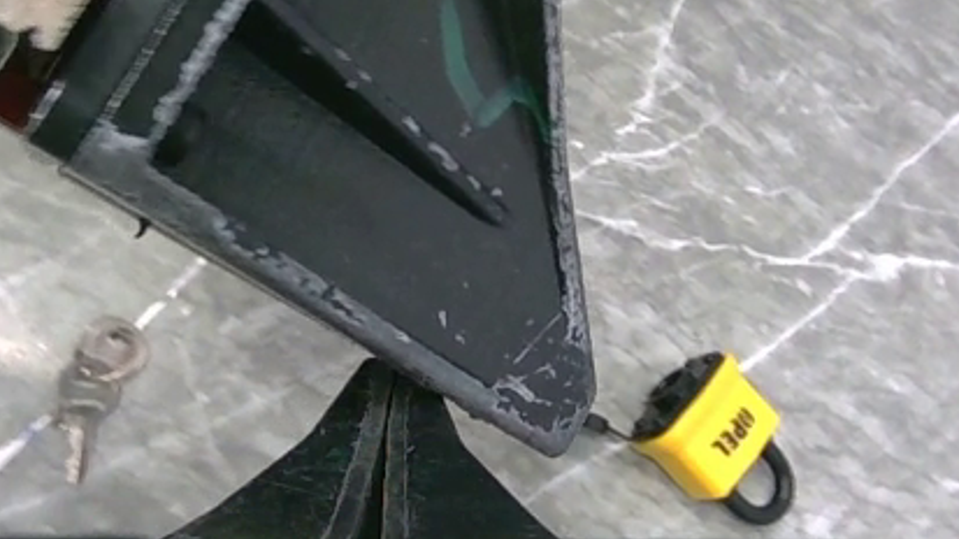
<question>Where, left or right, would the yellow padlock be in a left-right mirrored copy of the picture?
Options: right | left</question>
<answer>left</answer>
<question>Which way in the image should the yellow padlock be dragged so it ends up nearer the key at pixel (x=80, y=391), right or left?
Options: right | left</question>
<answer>left</answer>
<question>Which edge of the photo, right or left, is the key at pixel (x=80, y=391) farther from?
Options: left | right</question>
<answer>right</answer>
